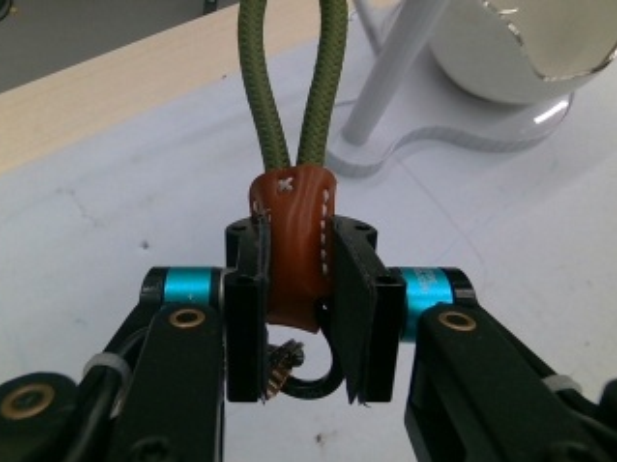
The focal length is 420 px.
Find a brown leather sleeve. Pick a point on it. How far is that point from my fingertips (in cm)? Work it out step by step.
Where the fingertips would meet: at (293, 259), depth ≈ 11.4 cm
Brown leather sleeve: at (293, 190), depth ≈ 10.3 cm
Forward = object depth − fingertip depth = 10.3 − 11.4 = -1.1 cm
Right of the fingertips ≈ -0.1 cm
Down from the fingertips ≈ -1.8 cm
Straight-line distance = √(forward² + right² + down²) = √((-1.1)² + (-0.1)² + (-1.8)²) = 2.1 cm
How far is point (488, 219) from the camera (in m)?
0.305
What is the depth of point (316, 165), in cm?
10.8
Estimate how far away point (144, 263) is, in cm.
26.2
